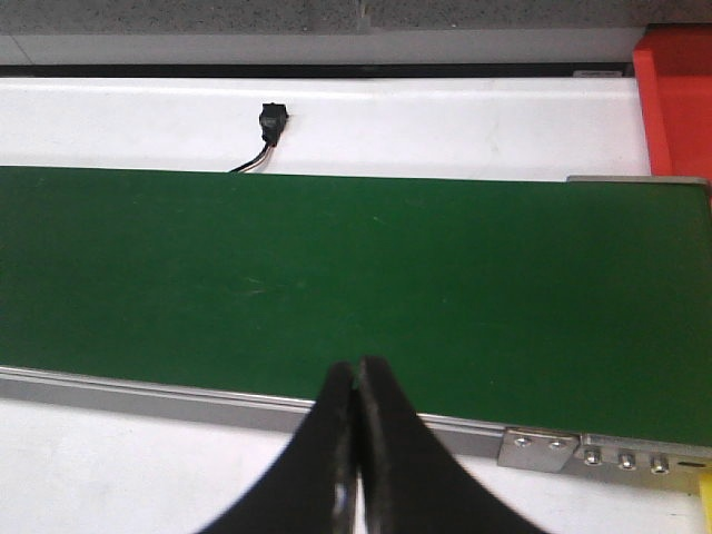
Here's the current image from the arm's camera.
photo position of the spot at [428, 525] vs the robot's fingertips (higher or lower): lower
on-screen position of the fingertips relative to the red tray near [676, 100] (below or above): below
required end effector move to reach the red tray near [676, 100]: right 25.1 cm, up 3.1 cm and forward 35.6 cm
